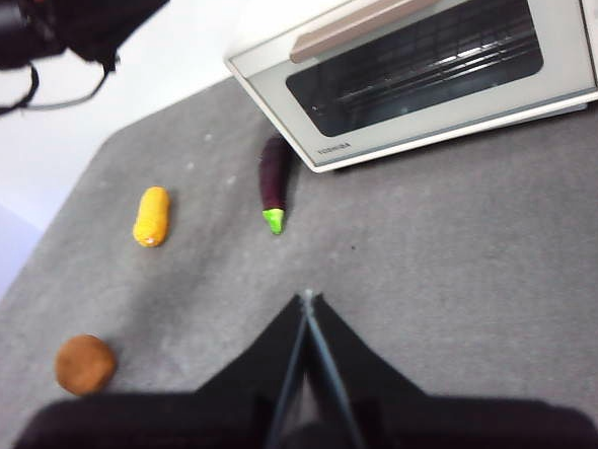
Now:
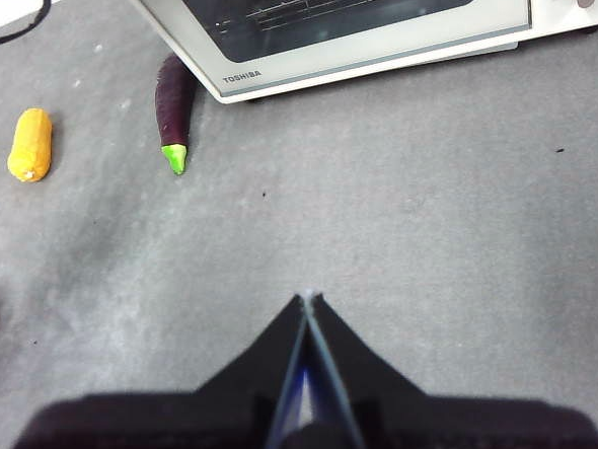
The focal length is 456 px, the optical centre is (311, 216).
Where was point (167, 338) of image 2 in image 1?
hidden
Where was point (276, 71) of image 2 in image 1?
[363, 142]
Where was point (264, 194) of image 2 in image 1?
[353, 247]
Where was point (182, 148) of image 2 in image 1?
[281, 212]
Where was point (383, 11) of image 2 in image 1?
[457, 87]
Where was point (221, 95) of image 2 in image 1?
[315, 165]
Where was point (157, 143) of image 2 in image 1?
[259, 209]
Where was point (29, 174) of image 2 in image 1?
[150, 240]
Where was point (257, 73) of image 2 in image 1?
[347, 145]
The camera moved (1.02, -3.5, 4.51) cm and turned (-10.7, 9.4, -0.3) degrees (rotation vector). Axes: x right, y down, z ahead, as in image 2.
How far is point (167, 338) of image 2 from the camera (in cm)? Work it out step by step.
Same point in image 1: hidden, so can't triangulate
Depth by eye ≈ 39.6 cm
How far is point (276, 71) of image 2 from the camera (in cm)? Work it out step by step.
Same point in image 1: (363, 142)
Lens distortion: small
Corrected for the turn = (363, 142) rotated by (10.7, -9.4, 0.3) degrees = (289, 51)
Shift in y = 51 - 71 = -20 px
Pixels from centre = 51 - 216 = -165 px
Depth = (focal length * move down - pixels from centre * move ahead) / shift = (456 * (-3.5) - (-165) * 4.51) / (-20) = (-1596 - (-744.15)) / (-20) = -851.85 / (-20) = 42.6 cm
